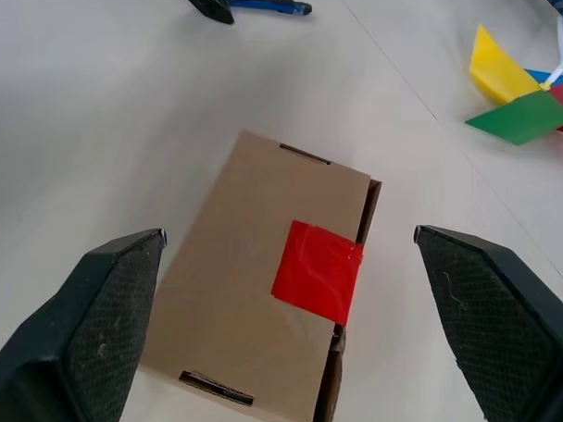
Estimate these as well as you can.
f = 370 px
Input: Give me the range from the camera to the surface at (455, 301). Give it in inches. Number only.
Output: 3.2
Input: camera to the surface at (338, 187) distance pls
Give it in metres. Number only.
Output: 0.217
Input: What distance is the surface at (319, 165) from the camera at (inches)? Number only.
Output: 8.8
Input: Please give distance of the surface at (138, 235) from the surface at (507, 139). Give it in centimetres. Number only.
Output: 35.6
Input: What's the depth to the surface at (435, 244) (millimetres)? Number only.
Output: 92
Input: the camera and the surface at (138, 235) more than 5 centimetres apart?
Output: Yes.
